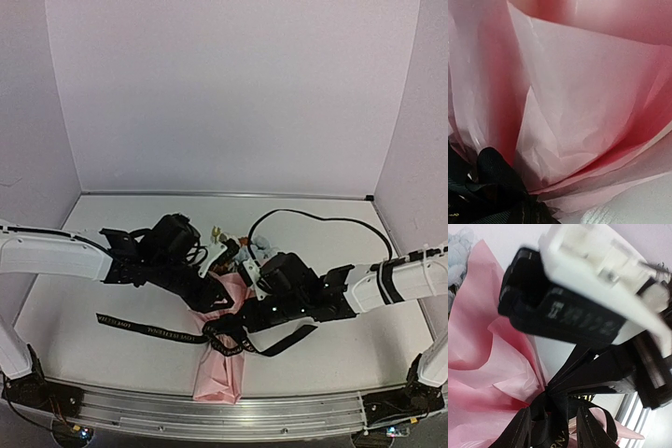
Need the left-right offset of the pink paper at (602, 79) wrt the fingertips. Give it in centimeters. right 1.9
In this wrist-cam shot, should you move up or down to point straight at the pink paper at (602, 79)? up
